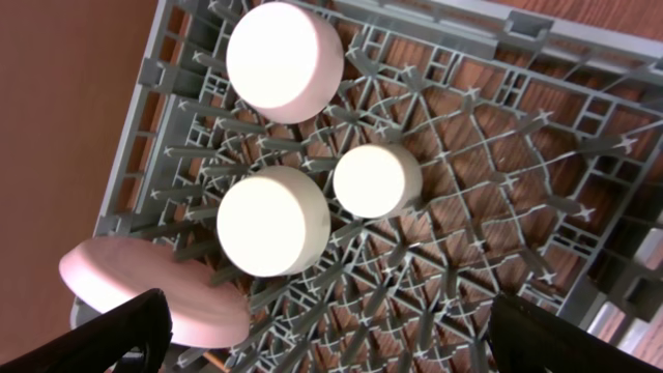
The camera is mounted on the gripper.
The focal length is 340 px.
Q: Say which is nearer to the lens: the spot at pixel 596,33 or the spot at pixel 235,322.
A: The spot at pixel 596,33.
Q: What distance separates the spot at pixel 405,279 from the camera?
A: ~362 mm.
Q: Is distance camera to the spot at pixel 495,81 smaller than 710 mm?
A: Yes.
